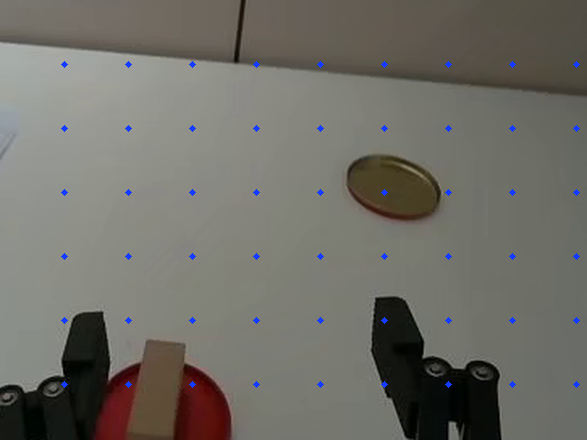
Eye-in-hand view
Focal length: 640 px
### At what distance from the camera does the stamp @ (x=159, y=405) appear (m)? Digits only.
0.268

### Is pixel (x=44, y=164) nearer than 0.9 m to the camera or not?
Yep

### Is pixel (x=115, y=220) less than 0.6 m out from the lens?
Yep

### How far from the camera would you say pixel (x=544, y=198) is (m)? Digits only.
0.488

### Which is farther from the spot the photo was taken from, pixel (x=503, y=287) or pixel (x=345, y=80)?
pixel (x=345, y=80)

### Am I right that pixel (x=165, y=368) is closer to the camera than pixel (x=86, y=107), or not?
Yep

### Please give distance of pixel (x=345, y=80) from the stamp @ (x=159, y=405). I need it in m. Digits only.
0.371

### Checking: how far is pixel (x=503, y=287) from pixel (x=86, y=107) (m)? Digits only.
0.318

